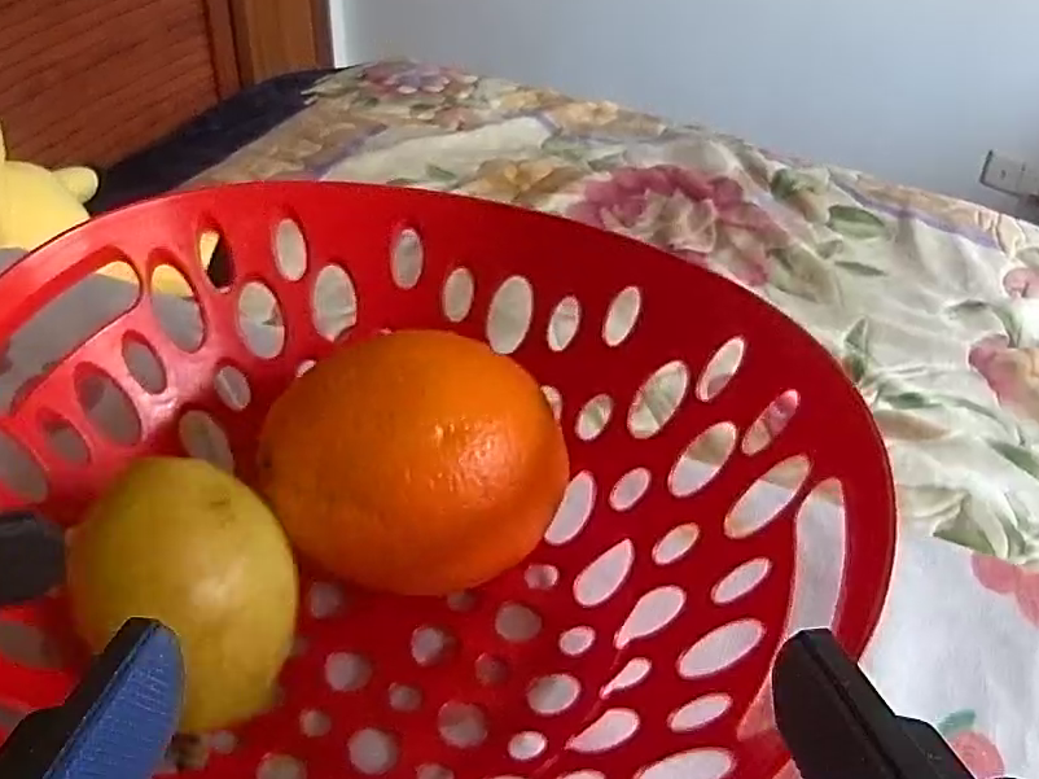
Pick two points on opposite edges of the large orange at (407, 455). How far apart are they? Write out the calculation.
Physical size ≈ 7.7 cm
Edges: (352, 345), (473, 586)
Size in pixels = √((473 - 352)² + (586 - 345)²) = 270 px
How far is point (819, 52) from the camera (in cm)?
158.9
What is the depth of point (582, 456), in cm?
25.9
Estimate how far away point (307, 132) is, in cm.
106.2
